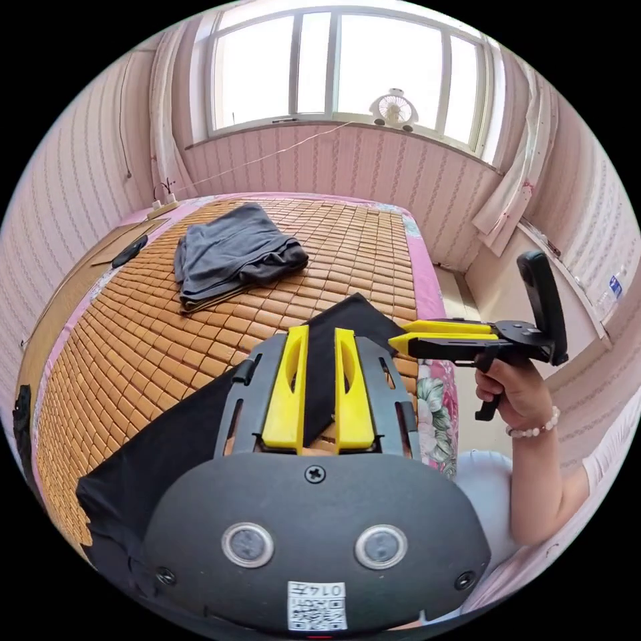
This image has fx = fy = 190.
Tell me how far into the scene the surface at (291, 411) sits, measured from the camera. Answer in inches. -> 2.8 in
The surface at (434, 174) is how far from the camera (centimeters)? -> 89.2 cm
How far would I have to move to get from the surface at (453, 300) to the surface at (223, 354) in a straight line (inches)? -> 60.6 in
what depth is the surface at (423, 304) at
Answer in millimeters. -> 344 mm
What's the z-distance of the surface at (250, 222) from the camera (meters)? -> 0.452 m
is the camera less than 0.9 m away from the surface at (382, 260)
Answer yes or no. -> yes
